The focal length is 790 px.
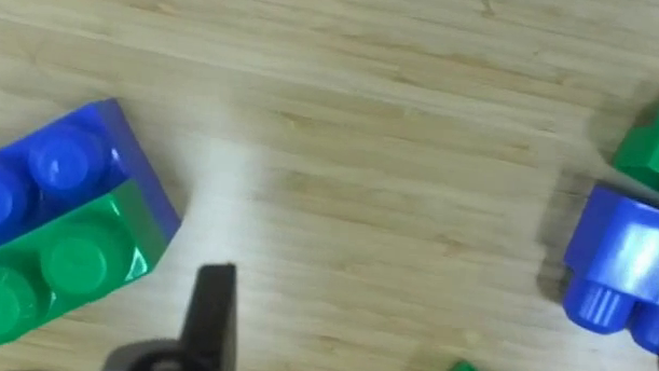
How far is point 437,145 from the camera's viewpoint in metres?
0.339

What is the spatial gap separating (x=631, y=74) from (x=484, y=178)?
0.244ft

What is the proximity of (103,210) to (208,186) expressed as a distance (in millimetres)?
79

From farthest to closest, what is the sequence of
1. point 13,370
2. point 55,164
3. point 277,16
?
1. point 13,370
2. point 277,16
3. point 55,164

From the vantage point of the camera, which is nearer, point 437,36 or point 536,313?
point 437,36

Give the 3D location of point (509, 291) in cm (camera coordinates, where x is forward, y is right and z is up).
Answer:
(35.1, 8.0, -4.7)

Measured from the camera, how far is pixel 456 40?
332mm

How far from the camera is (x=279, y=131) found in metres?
0.336

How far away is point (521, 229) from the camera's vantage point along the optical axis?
346 mm

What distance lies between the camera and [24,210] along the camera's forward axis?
0.945 ft

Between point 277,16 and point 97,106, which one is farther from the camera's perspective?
point 277,16

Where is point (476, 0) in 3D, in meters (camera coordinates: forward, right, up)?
(0.330, 0.060, 0.076)

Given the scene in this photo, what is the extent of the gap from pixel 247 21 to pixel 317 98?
4.3 centimetres

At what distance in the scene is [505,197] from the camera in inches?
13.54

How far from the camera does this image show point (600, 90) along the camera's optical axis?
33.7 cm

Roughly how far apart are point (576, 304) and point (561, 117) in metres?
0.079

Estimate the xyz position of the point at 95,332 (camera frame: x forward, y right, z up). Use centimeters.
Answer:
(34.9, -10.4, -6.6)

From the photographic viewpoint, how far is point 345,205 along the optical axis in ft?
1.124

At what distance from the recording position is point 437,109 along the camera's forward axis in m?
0.337

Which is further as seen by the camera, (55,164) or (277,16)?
(277,16)

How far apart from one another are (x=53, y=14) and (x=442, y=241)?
0.190 meters

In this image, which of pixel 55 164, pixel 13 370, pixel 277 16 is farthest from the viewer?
pixel 13 370

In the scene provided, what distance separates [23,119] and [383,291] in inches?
6.75
